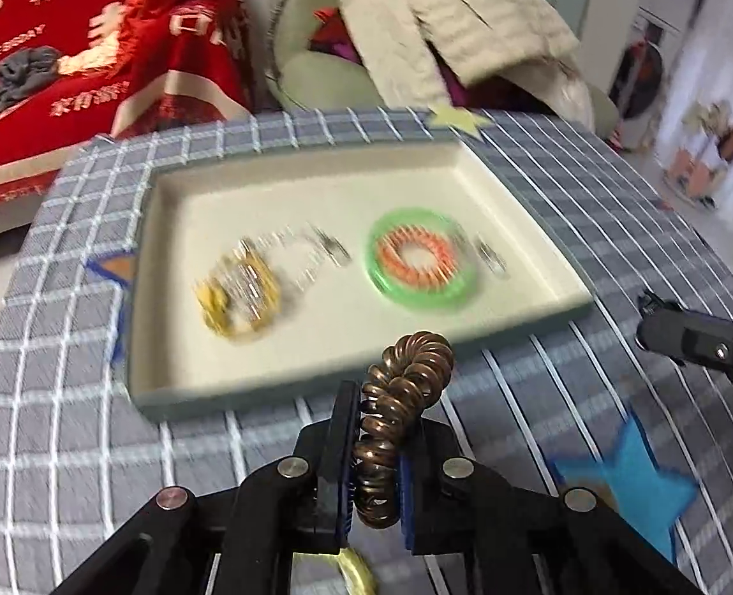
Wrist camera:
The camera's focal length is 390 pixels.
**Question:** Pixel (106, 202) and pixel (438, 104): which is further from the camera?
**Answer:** pixel (438, 104)

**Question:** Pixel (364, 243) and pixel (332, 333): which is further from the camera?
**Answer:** pixel (364, 243)

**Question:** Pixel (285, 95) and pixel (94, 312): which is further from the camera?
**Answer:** pixel (285, 95)

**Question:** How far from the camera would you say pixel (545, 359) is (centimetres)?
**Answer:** approx. 23.9 cm

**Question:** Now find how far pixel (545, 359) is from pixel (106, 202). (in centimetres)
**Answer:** approx. 38.8 cm

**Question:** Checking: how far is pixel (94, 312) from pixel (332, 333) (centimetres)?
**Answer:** approx. 17.0 cm

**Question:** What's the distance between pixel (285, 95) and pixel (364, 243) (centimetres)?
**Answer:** approx. 56.5 cm

